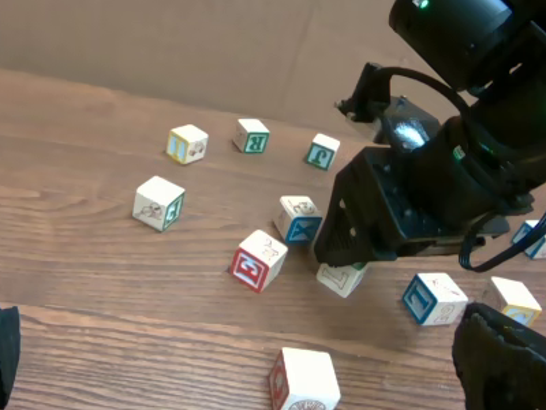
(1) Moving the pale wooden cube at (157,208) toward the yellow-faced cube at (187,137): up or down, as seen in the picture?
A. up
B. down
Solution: A
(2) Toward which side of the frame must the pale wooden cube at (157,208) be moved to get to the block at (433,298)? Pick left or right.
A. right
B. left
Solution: A
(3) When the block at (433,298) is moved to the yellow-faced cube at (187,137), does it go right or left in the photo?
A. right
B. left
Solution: B
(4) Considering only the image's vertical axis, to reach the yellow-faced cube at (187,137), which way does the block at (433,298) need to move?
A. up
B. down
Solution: A
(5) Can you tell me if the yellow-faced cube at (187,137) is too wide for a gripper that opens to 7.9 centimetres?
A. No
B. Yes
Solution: A
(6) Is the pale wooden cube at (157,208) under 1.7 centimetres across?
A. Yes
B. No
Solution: B
